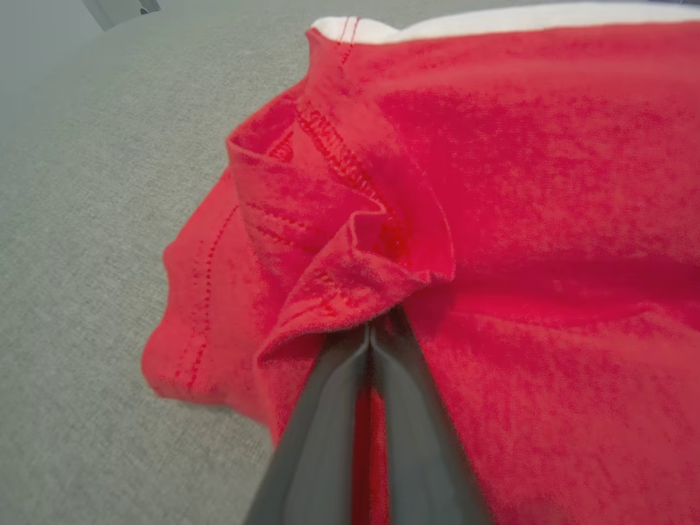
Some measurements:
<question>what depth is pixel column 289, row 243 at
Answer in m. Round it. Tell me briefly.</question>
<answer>0.09 meters or so.</answer>
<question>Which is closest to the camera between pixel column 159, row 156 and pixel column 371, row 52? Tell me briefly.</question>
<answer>Going with pixel column 371, row 52.</answer>
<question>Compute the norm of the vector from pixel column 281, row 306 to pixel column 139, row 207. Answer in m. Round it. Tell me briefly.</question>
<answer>Approximately 0.13 meters.</answer>
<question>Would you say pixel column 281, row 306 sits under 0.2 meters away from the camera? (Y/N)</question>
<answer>Y.</answer>
